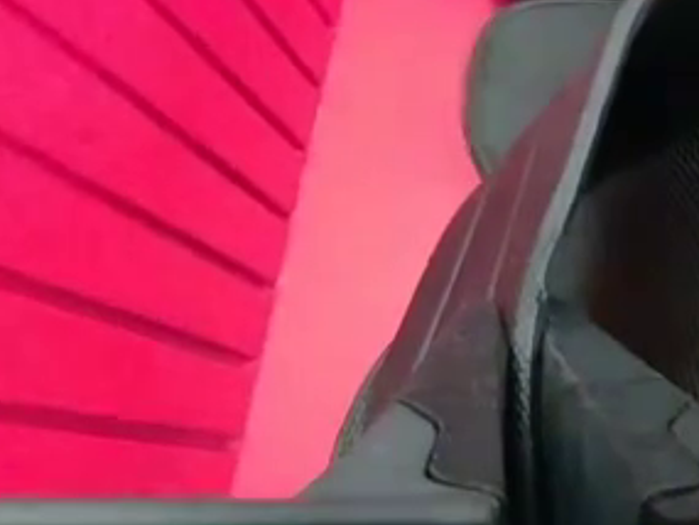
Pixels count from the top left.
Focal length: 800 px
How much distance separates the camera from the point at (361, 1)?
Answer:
The point at (361, 1) sits about 37.2 cm away.
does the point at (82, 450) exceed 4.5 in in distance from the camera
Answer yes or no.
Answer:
yes
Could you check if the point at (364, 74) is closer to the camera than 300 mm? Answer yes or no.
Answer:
no
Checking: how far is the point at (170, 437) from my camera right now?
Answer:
Maybe 27.1 cm.
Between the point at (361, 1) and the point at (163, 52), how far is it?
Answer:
14.5 cm
